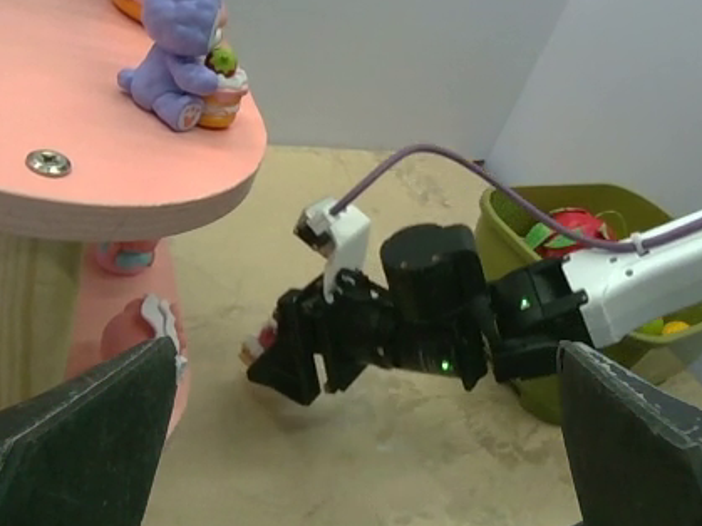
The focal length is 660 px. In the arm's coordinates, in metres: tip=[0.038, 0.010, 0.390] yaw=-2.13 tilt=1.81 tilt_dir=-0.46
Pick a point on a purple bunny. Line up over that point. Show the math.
Purple bunny: pixel (175, 81)
Spot straight below the gripper: (317, 447)
Error right in the image ~ -0.078 m
Error up in the image ~ 0.138 m
Image right, in the arm's axes = (cos(yaw), sin(yaw)) = (cos(-2.13), sin(-2.13)) = (-0.531, -0.848)
Image up, in the arm's axes = (-sin(yaw), cos(yaw)) = (0.848, -0.531)
Move = error right * image right + error up * image up = -0.078 * (-0.531, -0.848) + 0.138 * (0.848, -0.531) = (0.158, -0.007) m
Goal = tip + move = (0.038, 0.010) + (0.158, -0.007) = (0.196, 0.003) m
Distance to move = sqrt(0.158**2 + (-0.007)**2) = 0.158 m
Lined up before moving (within 0.02 m)? 0.158 >= 0.02, so no
